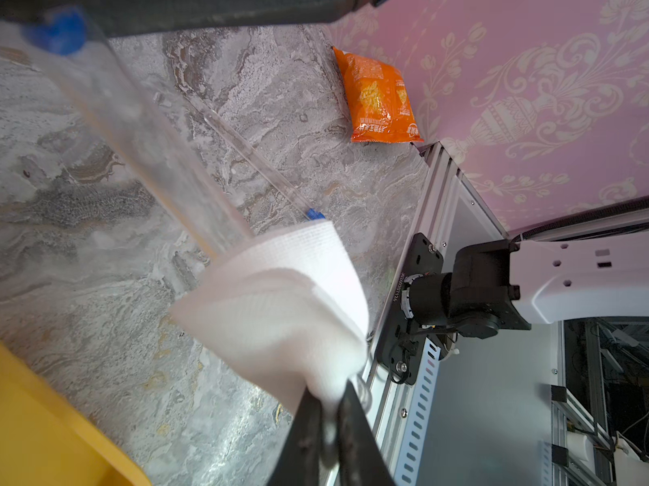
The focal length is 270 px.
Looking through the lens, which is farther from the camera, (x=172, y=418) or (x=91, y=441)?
(x=172, y=418)

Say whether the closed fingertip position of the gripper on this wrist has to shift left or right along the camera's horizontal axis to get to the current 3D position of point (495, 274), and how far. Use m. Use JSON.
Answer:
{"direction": "right", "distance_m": 0.173}

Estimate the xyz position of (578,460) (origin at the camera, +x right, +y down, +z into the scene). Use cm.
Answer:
(50.5, 40.5, 53.6)

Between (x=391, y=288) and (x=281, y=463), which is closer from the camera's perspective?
(x=281, y=463)

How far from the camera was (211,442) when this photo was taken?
0.23 meters

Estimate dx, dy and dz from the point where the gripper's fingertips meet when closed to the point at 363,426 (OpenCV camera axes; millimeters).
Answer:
(8, -4, -23)

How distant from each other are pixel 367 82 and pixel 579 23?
28.1 cm

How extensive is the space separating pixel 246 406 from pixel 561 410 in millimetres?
709

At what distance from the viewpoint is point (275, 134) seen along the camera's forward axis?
32.2 centimetres

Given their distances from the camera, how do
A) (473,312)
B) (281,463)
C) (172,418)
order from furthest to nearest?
1. (473,312)
2. (172,418)
3. (281,463)

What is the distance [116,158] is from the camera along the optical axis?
0.23 m

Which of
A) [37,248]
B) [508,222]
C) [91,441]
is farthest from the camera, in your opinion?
[508,222]

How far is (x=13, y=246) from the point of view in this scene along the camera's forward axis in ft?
0.61

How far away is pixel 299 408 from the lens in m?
0.08

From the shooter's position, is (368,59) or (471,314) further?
(368,59)

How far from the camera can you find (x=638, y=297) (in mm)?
193

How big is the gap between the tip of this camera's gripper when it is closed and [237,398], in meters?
0.18

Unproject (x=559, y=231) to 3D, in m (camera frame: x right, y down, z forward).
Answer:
(0.482, -0.023, 0.548)

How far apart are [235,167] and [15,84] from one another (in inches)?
6.33

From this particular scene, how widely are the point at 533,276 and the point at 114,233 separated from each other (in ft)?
1.18

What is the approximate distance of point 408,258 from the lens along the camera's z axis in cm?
40.4

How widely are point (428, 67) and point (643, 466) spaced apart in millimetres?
992

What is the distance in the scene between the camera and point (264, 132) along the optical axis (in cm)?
31.3

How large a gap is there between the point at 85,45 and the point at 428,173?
499 millimetres

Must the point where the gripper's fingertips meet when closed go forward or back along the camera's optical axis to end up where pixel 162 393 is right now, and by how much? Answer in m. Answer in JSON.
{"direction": "forward", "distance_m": 0.119}

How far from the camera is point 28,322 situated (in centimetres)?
18.3

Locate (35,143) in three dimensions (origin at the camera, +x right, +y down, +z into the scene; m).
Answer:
(-0.211, -0.068, 0.202)
